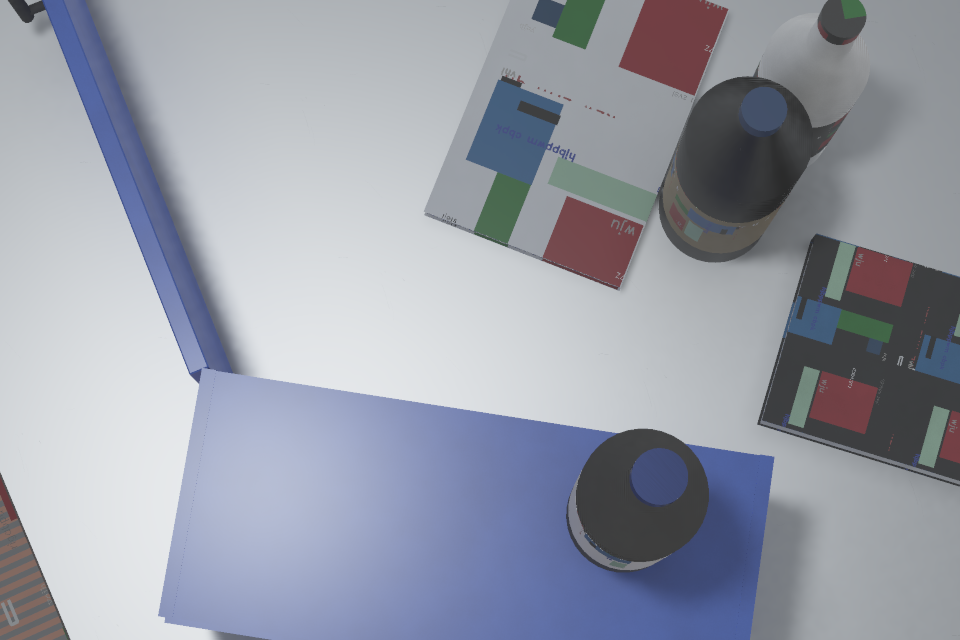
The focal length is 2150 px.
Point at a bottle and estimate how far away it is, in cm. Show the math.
Position in the image: (734, 168)
Edges: (679, 143), (786, 196)
Size in pixels = sqrt((786 - 679)**2 + (196 - 143)**2) = 119 px
Physical size ~ 8.3 cm
Depth = focal length * physical size / size in pixels = 2150 * 8.3 / 119 = 150.0 cm
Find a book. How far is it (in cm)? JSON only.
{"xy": [576, 128], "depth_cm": 170.8}
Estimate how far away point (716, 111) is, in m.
1.46
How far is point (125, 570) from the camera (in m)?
1.67
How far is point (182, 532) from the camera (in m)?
1.43
